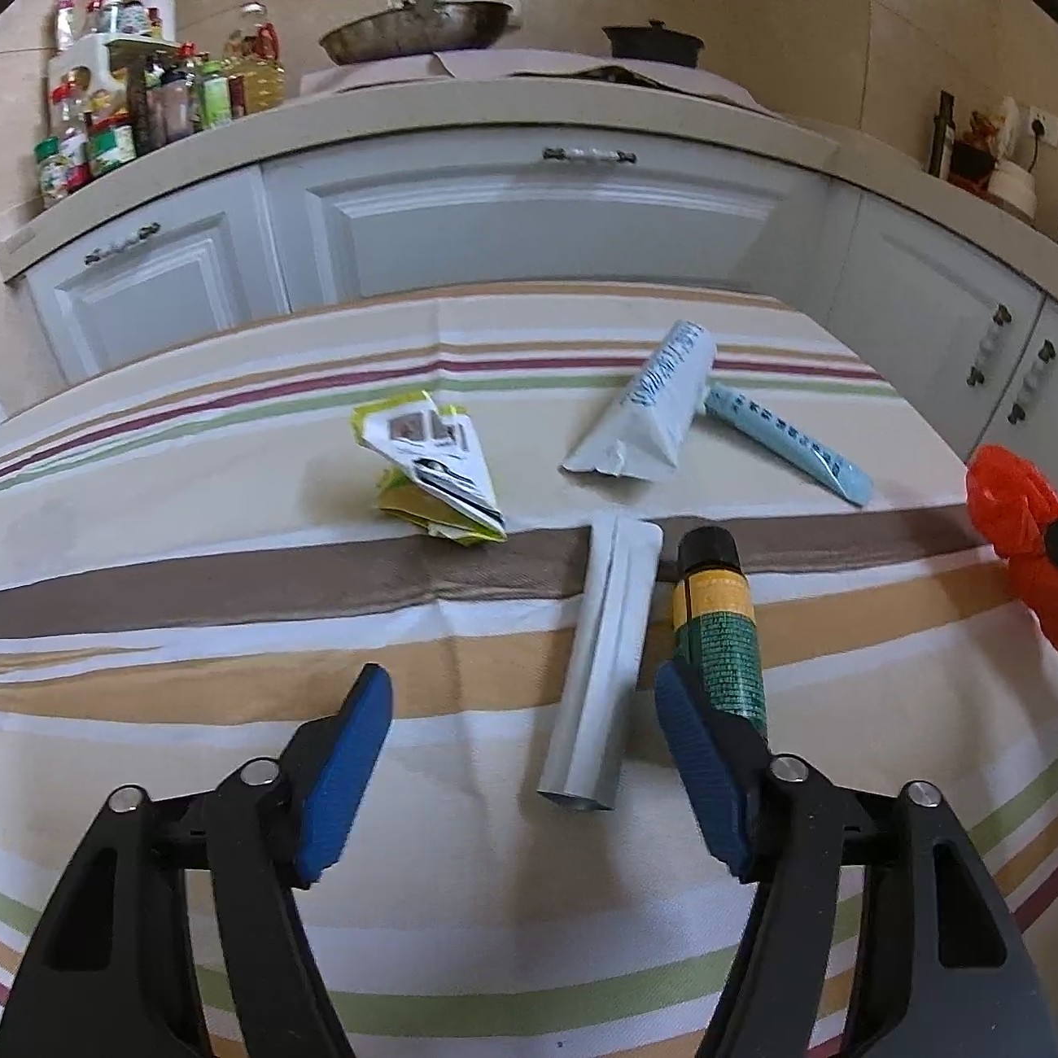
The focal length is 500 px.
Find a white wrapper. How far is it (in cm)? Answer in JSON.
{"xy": [640, 435], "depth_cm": 18.0}
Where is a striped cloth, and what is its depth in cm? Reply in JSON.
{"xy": [160, 570], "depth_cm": 15.5}
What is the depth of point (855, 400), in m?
0.239
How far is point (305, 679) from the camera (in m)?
0.131
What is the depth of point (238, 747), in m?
0.115
